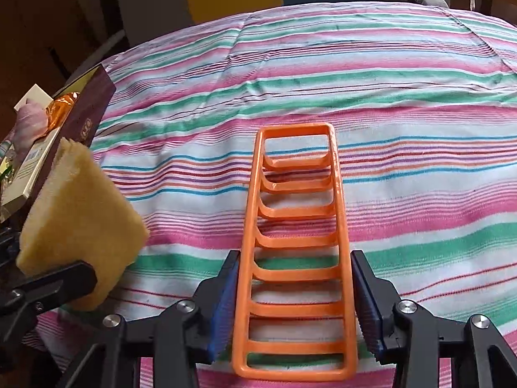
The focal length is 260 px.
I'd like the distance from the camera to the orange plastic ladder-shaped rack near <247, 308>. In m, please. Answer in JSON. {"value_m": 0.098}
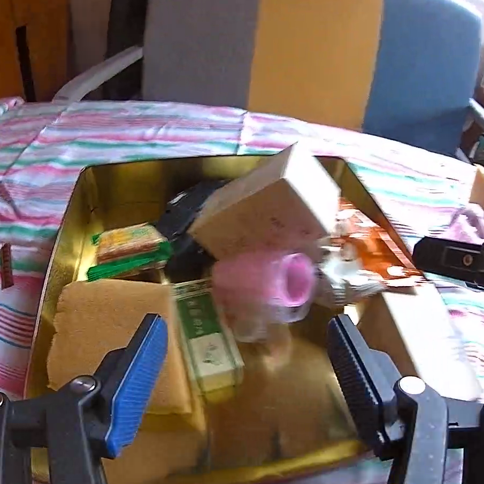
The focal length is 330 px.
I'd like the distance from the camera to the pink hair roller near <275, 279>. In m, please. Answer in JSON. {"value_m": 0.195}
